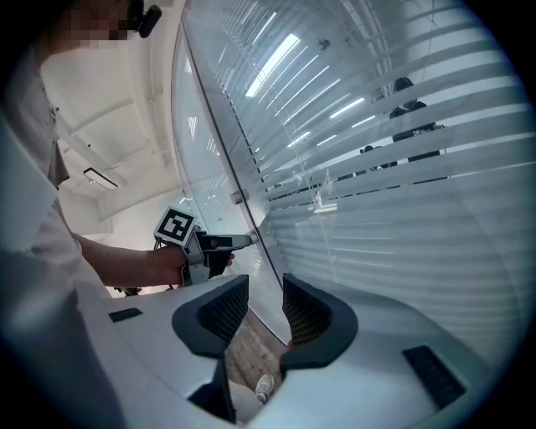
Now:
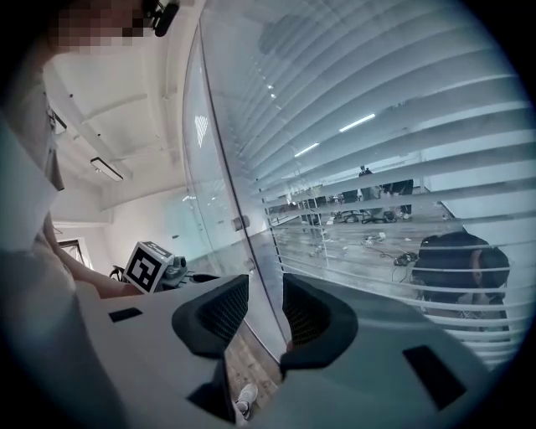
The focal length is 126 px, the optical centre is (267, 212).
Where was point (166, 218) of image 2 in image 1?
hidden
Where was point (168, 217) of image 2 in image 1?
hidden
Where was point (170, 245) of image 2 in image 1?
hidden
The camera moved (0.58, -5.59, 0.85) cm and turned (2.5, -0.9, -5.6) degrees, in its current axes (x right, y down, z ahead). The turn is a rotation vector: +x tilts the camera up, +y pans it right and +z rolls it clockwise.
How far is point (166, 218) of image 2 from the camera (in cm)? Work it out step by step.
Match in image 1: hidden, so can't triangulate
Estimated depth ≈ 337.6 cm
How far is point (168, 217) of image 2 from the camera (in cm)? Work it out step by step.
Match in image 1: hidden, so can't triangulate
Estimated depth ≈ 341.5 cm
